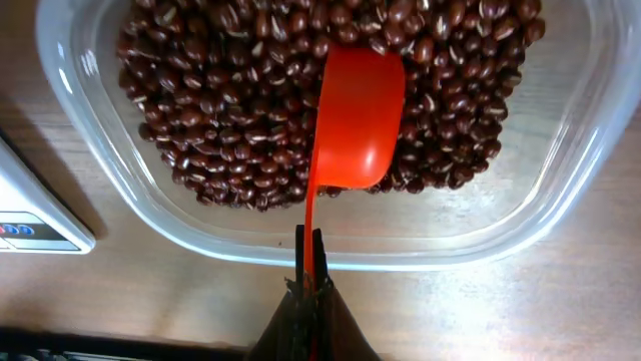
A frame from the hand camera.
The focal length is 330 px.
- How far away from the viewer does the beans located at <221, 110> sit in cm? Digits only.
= 11.2
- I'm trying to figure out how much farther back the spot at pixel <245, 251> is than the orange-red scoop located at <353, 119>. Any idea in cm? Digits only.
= 4.4
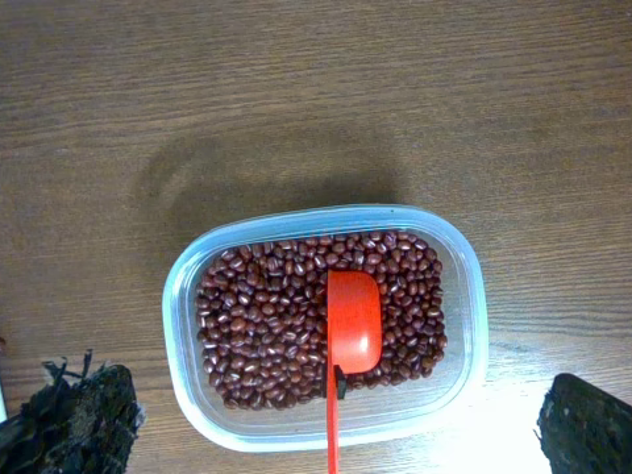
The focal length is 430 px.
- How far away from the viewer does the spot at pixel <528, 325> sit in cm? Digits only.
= 28.2
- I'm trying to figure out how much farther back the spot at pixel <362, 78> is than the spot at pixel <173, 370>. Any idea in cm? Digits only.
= 6.1
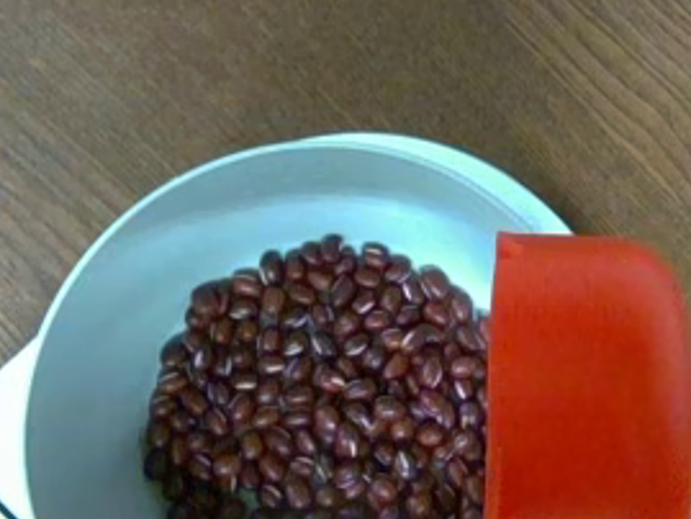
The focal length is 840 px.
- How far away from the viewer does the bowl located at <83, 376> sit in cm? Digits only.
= 19.0
